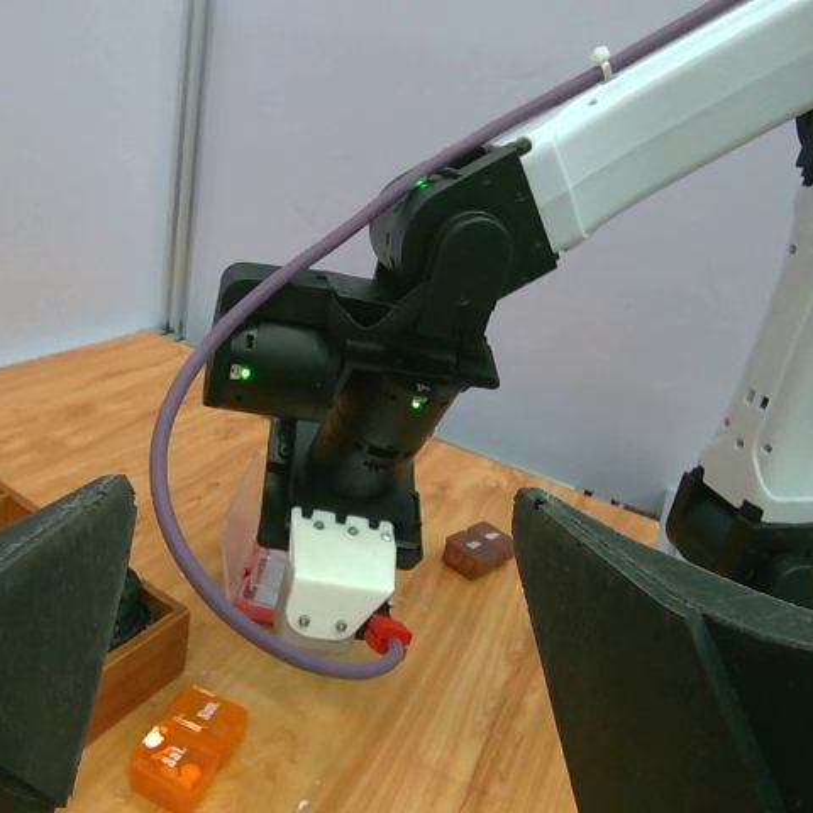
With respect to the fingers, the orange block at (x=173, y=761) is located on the left.
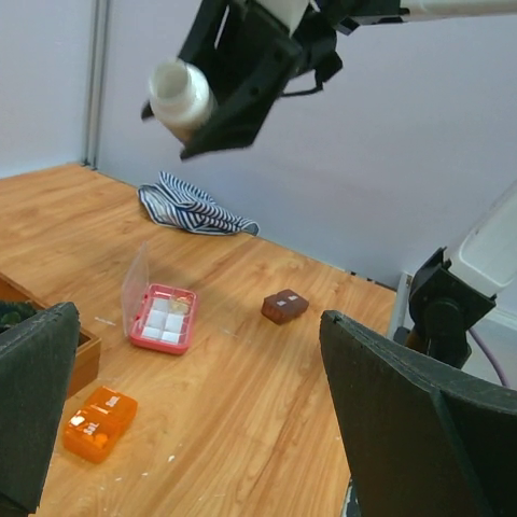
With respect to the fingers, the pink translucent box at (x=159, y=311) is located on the left.
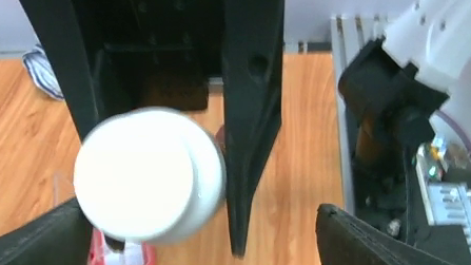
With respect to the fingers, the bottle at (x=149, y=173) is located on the left.
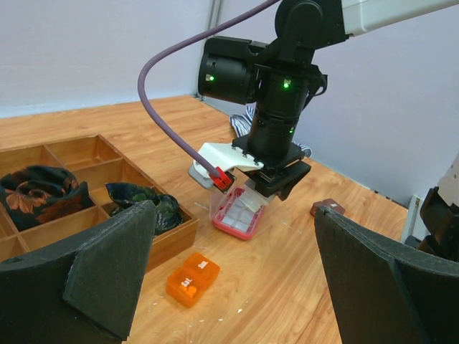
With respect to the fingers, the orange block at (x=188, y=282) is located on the left.
